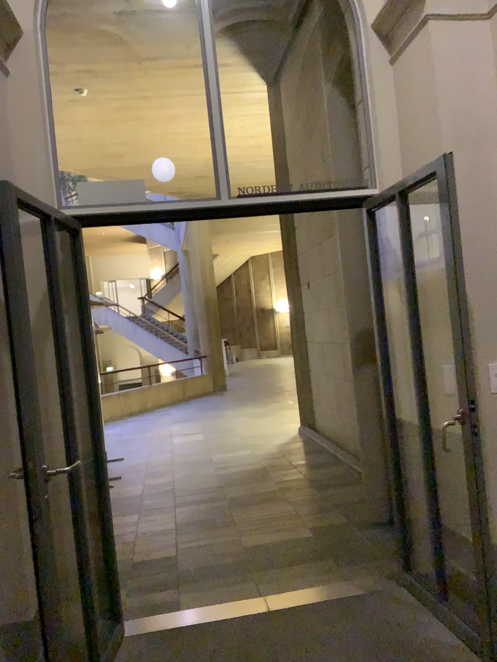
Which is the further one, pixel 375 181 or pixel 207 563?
pixel 207 563

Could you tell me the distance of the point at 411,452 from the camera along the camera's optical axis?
308 cm

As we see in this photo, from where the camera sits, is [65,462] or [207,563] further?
[207,563]

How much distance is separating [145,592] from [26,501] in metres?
1.47

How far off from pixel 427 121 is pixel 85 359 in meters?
2.03

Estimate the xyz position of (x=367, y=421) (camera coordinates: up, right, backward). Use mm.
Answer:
(-720, 884, -4059)

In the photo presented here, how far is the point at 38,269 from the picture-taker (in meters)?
2.18

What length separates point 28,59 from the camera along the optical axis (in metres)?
2.80

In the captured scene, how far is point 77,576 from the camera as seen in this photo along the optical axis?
94.7 inches

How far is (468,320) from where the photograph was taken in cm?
231

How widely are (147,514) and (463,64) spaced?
12.6 feet

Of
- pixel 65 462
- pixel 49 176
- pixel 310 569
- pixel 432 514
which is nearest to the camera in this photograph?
pixel 65 462

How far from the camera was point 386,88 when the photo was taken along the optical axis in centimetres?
310

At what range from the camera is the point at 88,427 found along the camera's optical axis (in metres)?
2.75

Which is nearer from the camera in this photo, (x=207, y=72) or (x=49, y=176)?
(x=49, y=176)

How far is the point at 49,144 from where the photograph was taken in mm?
2824

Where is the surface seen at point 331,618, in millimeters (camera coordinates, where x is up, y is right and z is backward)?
(-1475, 420, -2764)

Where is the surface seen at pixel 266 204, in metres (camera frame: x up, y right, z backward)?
(0.67, 0.11, -3.07)

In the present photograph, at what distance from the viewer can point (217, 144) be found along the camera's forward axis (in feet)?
9.99

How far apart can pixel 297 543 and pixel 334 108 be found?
315 centimetres

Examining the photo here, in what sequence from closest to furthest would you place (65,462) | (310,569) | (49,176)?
(65,462) < (49,176) < (310,569)

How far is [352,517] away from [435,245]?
2.23 meters

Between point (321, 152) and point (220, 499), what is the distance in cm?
300
